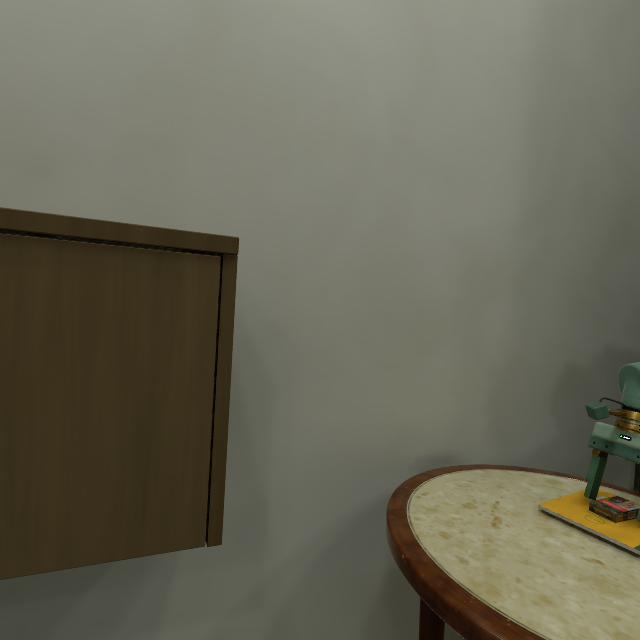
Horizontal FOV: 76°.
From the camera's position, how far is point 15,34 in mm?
593

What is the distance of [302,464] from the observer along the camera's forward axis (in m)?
0.80

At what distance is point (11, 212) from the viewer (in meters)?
0.41

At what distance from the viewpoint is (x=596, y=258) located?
1.10m

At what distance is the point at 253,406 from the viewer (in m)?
0.75

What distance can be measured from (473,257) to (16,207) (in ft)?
2.86

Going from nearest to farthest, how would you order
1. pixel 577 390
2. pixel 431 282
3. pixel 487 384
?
pixel 431 282 → pixel 487 384 → pixel 577 390

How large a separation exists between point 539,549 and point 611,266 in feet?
2.89

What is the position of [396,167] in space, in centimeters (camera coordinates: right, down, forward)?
(16.0, -31.8, 85.0)

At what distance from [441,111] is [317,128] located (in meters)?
0.30

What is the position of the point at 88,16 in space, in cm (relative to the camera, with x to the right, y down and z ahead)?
(-35.6, -46.7, 62.7)

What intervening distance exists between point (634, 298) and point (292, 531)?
113.7cm

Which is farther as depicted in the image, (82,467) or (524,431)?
(524,431)

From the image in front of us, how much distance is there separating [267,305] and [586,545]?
2.047 ft

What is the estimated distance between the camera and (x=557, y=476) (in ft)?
2.82

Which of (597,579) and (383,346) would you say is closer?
(597,579)

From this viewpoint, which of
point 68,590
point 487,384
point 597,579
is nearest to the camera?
point 597,579

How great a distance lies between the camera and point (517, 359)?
100.6 cm

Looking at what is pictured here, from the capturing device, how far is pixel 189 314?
47.8 cm

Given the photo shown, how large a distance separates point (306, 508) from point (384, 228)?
1.920 feet

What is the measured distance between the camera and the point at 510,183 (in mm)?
974

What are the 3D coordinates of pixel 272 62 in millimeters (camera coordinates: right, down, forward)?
(-86, -468, 740)

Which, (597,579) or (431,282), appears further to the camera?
(431,282)
